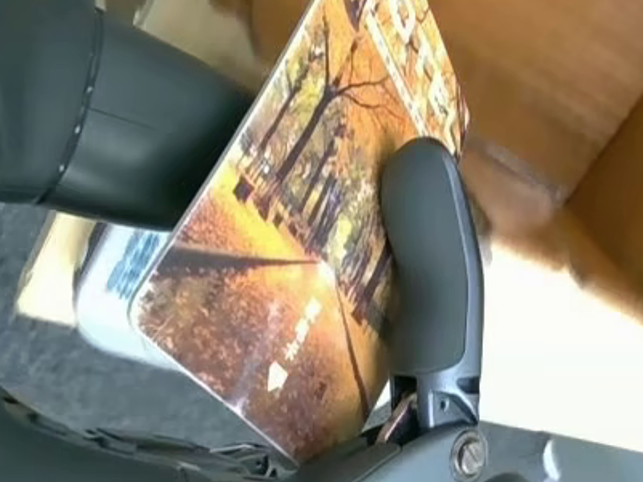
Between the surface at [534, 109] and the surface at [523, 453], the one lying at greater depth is the surface at [523, 453].
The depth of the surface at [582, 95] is 6.9 inches.
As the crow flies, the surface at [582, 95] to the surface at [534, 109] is 0.5 inches.
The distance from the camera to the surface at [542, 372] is 12.1 inches.
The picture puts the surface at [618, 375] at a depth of 12.9 inches.
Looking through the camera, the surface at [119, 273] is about 7.0 inches away.
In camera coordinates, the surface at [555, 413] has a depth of 13.0 inches.
